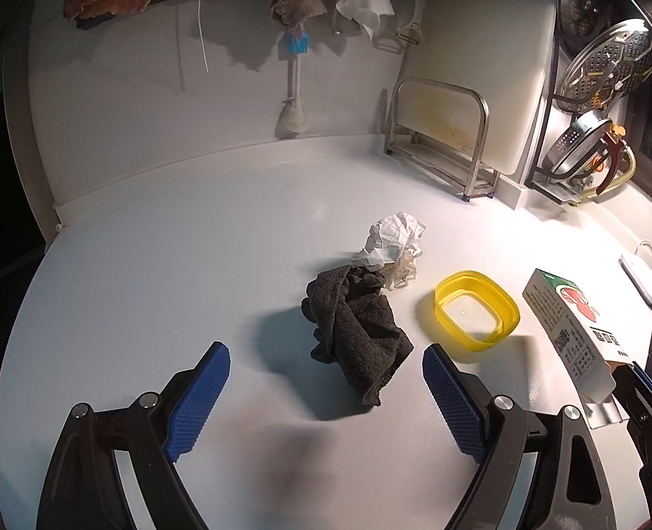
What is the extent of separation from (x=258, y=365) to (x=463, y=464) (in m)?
0.149

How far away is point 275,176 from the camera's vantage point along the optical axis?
1.335ft

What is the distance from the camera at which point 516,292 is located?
22.5 cm

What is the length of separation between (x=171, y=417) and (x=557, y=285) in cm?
21.8

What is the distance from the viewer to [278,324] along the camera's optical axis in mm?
196

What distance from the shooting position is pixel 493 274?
244mm

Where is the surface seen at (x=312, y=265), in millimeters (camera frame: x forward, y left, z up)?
(246, 12, -1)

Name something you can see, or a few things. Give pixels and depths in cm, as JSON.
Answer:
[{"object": "steel rack", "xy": [442, 140], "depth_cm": 38.0}, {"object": "brush", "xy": [294, 87], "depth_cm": 38.3}, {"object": "dark grey cloth", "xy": [358, 330], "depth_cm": 14.5}, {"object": "yellow plastic lid", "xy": [477, 310], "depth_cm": 20.8}]

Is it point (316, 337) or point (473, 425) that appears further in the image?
point (316, 337)

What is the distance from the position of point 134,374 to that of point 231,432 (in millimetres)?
89

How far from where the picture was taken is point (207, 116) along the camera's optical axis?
0.358 metres

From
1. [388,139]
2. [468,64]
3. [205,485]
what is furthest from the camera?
[388,139]

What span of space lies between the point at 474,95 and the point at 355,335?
36.1 centimetres

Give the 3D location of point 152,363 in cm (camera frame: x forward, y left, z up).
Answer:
(16.1, 12.8, -7.1)

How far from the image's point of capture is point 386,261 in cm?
18.7

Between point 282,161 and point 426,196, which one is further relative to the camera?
point 282,161

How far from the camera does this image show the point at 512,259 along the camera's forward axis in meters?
0.265

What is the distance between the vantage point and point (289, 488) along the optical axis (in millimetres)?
108
